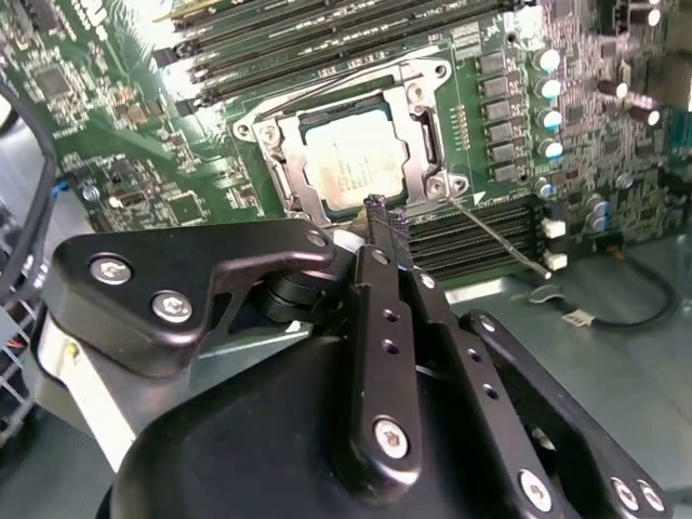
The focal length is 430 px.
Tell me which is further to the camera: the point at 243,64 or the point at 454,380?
the point at 243,64

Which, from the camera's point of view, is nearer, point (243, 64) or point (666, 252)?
point (243, 64)

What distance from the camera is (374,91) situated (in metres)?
0.19

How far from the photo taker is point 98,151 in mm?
208

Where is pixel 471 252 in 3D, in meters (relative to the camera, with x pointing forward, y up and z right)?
(0.235, 0.003, 0.070)

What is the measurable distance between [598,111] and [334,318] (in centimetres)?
17.3

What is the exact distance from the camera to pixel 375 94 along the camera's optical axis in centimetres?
19.0

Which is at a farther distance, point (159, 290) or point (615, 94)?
point (615, 94)

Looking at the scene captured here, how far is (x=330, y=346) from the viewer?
3.37 inches

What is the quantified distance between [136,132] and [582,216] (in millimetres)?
230

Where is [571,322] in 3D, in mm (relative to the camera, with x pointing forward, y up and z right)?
(206, -32, 110)

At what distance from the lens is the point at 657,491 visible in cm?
8.2

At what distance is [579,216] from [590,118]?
0.170 feet

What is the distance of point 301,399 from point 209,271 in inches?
1.19

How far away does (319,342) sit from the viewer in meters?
0.09

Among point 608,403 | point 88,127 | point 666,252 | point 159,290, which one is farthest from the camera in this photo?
point 666,252

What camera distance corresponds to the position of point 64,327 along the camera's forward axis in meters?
0.07

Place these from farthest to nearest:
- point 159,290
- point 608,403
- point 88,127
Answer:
point 88,127, point 608,403, point 159,290

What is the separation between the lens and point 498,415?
77mm

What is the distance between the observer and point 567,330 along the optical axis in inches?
8.11

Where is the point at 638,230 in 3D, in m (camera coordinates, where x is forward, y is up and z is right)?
(0.231, 0.014, 0.160)

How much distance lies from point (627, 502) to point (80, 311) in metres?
0.10

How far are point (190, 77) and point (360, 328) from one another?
0.16 meters
